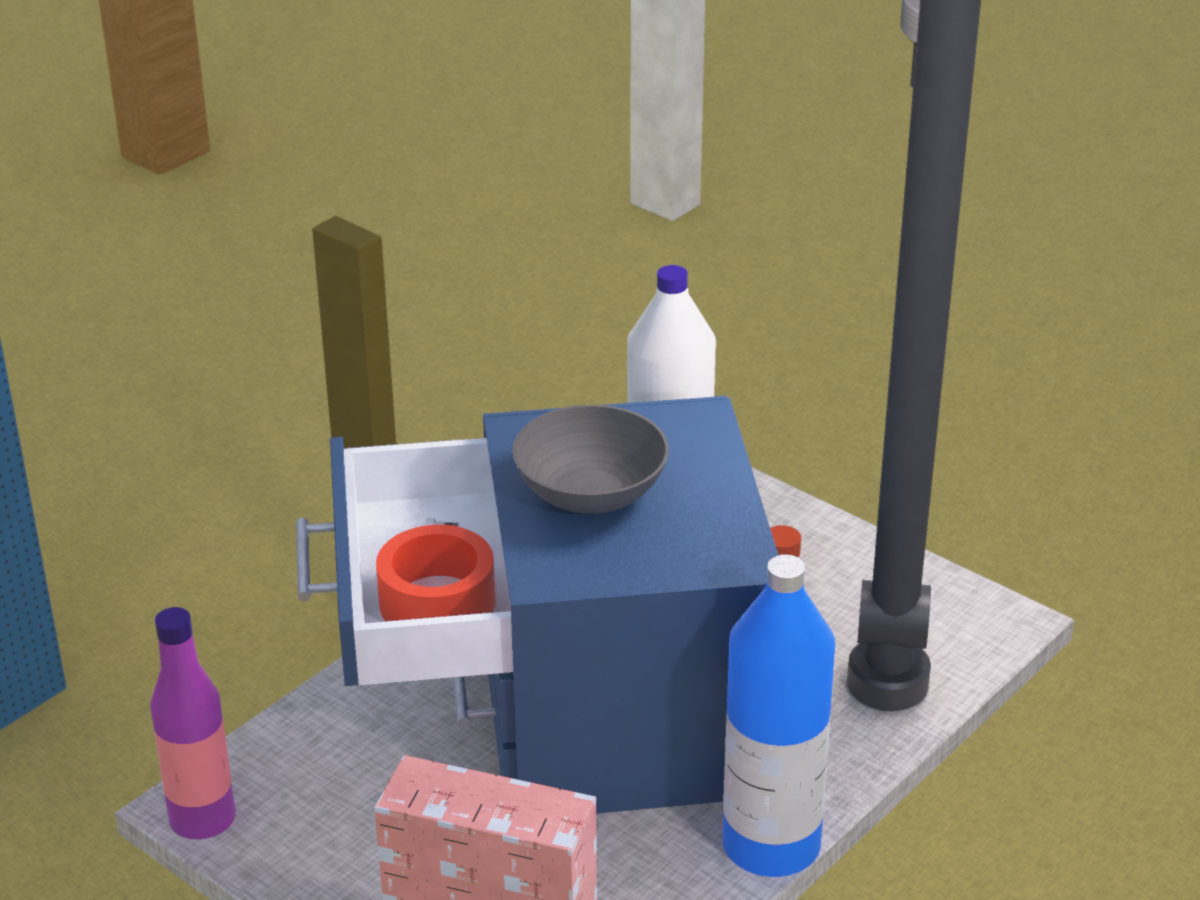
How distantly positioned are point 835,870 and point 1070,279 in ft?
5.629

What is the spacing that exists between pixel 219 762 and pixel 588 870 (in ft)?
1.311

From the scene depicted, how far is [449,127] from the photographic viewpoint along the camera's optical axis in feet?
16.450

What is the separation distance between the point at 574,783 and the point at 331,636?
5.317 feet

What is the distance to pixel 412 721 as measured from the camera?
2.132 metres

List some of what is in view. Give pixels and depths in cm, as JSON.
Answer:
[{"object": "bottle", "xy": [190, 734], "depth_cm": 193.4}]

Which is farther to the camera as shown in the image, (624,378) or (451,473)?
(624,378)

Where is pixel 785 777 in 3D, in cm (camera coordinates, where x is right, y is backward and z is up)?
(15.7, -189.6, -27.7)

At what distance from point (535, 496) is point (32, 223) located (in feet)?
9.638

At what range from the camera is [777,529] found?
2340 millimetres

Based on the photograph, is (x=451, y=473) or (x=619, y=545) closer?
(x=619, y=545)

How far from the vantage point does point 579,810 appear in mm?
1714

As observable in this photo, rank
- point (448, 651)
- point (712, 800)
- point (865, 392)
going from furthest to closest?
1. point (865, 392)
2. point (712, 800)
3. point (448, 651)

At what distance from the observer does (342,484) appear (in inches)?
80.07

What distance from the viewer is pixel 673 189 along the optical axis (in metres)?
4.614

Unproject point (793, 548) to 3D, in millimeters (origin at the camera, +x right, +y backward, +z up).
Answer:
(200, -2319, -102)

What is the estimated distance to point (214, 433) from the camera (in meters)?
4.039

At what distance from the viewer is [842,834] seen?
6.585 feet
